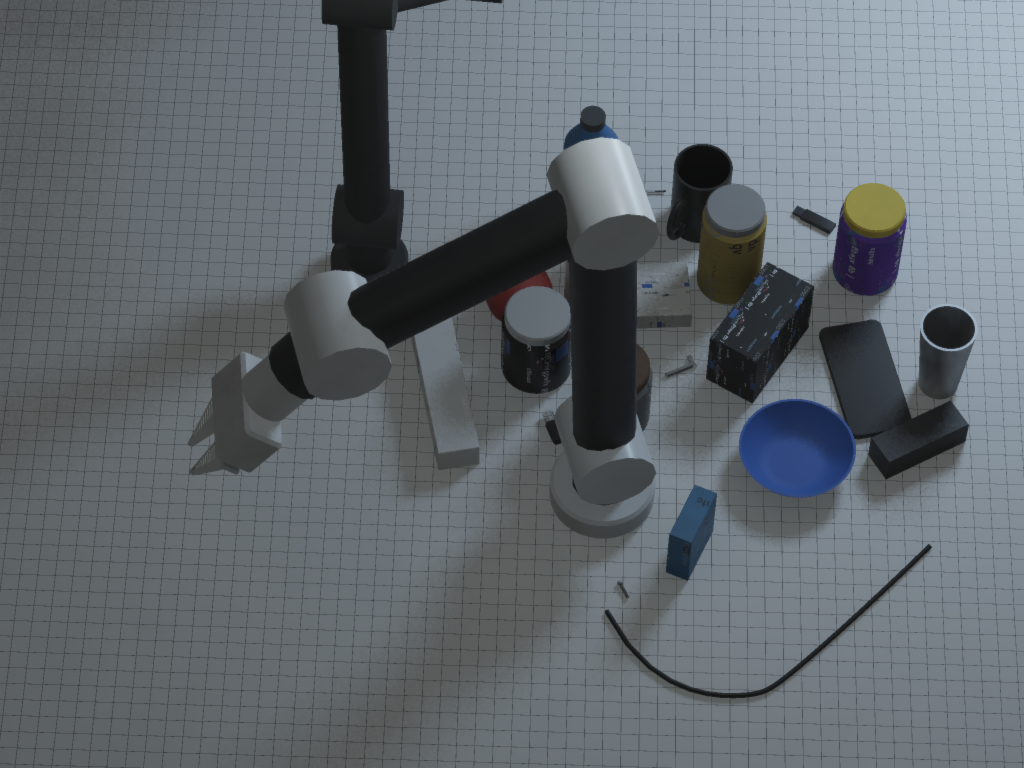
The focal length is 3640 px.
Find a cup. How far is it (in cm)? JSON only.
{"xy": [944, 348], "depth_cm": 416.6}
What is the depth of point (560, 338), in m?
4.186
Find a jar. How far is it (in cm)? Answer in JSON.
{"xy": [536, 340], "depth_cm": 417.1}
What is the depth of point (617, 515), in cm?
413.0
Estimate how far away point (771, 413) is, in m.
4.223
